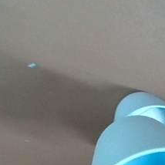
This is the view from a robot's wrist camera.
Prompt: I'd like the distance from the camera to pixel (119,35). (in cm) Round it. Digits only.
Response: 32

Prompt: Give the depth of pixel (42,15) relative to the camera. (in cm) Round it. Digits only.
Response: 32

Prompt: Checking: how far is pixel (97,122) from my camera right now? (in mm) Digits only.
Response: 341

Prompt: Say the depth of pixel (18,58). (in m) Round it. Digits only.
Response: 0.33

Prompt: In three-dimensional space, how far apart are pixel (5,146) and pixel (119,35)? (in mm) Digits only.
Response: 181

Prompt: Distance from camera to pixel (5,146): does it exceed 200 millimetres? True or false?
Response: true

